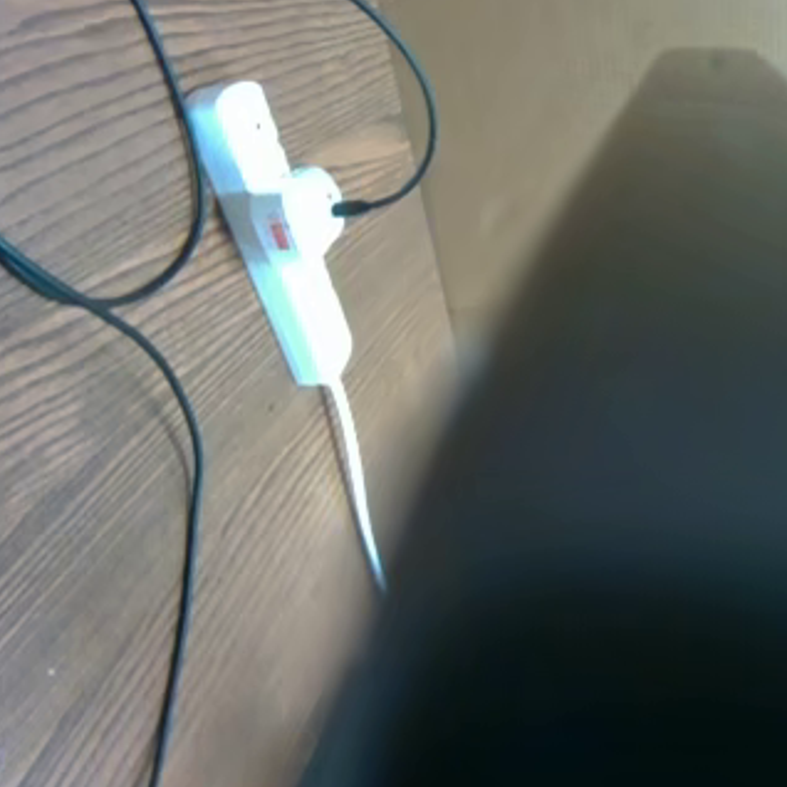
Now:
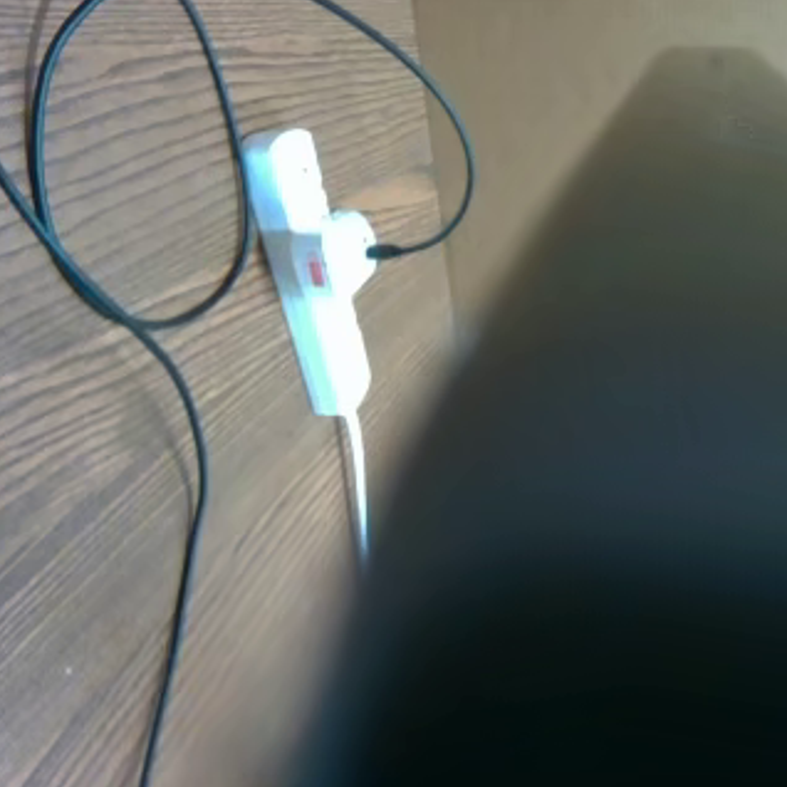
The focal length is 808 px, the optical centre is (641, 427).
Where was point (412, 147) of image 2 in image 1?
[378, 95]
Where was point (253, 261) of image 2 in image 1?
[212, 227]
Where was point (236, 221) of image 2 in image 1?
[188, 185]
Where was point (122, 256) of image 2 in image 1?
[61, 230]
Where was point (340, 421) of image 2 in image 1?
[324, 391]
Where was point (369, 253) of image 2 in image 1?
[336, 211]
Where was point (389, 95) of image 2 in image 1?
[347, 40]
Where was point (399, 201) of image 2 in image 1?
[369, 155]
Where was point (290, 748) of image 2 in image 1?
[303, 726]
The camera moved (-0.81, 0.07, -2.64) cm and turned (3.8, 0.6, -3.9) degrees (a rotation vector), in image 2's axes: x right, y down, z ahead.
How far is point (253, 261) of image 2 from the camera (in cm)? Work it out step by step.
In image 1: (212, 227)
Lens distortion: small
Corrected for the turn = (212, 227) rotated by (-3.8, -0.6, 3.9) degrees = (220, 254)
Parallax in x = 220 - 253 = -33 px
Pixels from centre = 220 - 641 = -421 px
Depth = (focal length * move right - pixels from centre * move ahead) / parallax = (808 * (-0.81) - (-421) * (-2.64)) / (-33) = (-654.48 - 1111.44) / (-33) = -1765.92 / (-33) = 53.5 cm
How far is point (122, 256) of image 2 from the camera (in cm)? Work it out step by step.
In image 1: (61, 230)
Lens distortion: too large to triangulate
Depth by eye: about 40.8 cm
